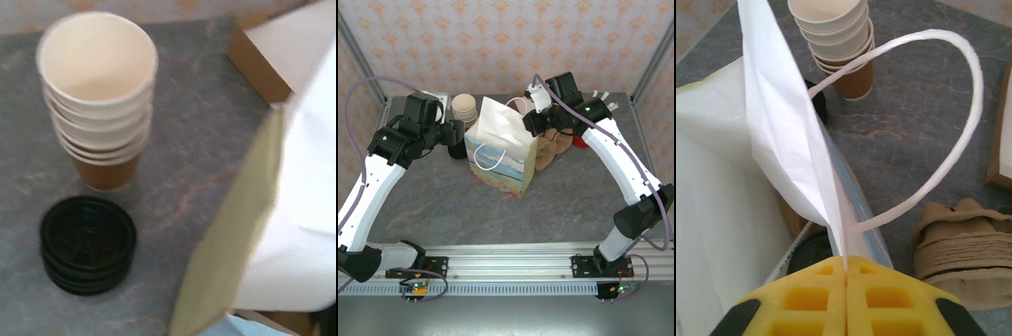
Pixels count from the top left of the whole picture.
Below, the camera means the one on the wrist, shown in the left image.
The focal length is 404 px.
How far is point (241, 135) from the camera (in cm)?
50.5
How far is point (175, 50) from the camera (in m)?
0.549
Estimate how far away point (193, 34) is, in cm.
56.4
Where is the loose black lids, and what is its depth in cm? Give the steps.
Position in the image: (88, 244)
Edge pixels: (88, 196), (88, 295)
Size in pixels = 295 - 196 = 99 px
Real size ≈ 9.6 cm
Depth = focal length × real size / size in pixels = 404 × 9.6 / 99 = 39.2 cm
